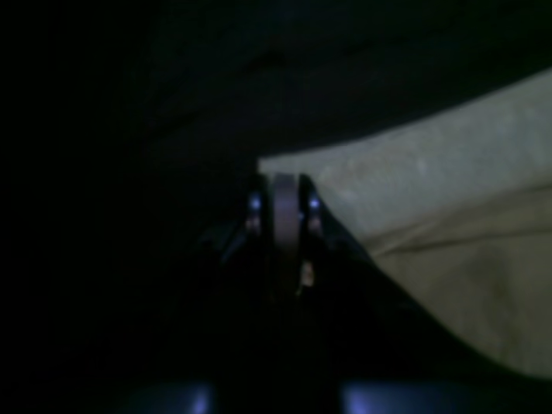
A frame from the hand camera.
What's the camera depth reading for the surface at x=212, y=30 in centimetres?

19.3 cm

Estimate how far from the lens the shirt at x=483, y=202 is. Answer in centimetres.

16.6 cm

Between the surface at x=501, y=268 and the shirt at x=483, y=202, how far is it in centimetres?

3.7 cm

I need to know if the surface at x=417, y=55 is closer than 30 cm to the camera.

Yes

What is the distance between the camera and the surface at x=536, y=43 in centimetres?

15.7 cm

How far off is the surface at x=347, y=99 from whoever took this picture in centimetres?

17.8 cm

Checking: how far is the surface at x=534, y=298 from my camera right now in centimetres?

16.3 cm

